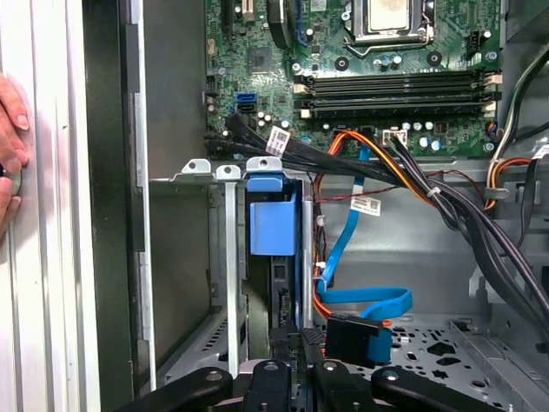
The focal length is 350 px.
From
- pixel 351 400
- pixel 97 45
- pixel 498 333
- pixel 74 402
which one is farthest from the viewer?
pixel 74 402

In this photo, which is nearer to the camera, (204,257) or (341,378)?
(341,378)

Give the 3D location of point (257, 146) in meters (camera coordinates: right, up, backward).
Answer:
(-0.012, 0.043, -0.250)

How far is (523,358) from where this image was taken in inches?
9.72

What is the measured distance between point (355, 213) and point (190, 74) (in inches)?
6.43

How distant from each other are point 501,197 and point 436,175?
0.183 feet

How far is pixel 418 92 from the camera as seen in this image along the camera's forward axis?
11.07 inches

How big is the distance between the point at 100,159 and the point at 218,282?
0.195 m

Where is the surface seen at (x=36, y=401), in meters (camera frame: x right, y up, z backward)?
(-0.272, -0.222, -0.383)

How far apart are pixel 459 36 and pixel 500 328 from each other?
0.794ft

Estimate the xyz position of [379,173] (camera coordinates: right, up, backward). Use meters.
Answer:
(0.076, 0.024, -0.250)

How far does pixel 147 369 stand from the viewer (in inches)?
6.85

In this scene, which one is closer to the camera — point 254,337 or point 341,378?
point 341,378

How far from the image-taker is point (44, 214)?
37.0cm

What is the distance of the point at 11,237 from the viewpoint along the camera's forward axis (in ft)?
1.233

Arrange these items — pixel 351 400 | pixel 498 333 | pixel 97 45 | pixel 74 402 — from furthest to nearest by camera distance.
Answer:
1. pixel 74 402
2. pixel 498 333
3. pixel 97 45
4. pixel 351 400

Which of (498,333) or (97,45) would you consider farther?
(498,333)

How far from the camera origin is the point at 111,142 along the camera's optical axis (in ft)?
0.530

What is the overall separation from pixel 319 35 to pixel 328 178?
4.90 inches

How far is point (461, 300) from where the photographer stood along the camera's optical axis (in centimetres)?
30.9

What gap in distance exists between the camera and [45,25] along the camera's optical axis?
35.9 centimetres

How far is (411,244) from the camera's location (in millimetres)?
314

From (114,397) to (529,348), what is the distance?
0.892ft
